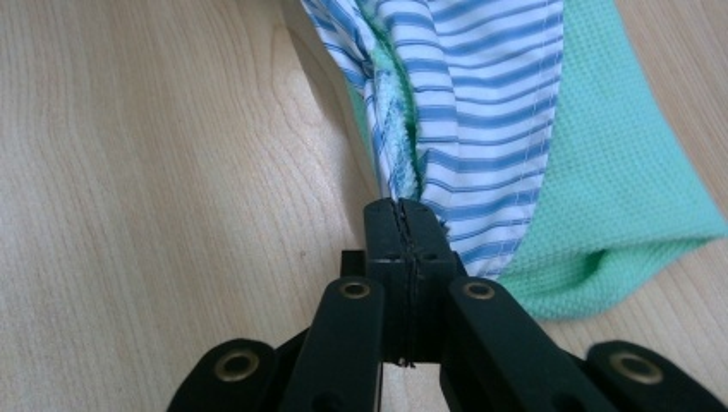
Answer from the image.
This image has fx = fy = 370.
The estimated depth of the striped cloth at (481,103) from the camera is 13.7 centimeters.
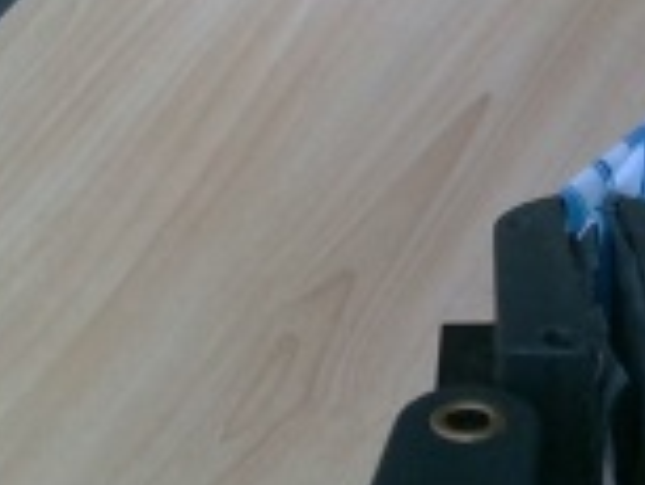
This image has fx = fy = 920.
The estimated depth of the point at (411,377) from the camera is 26.4 centimeters.
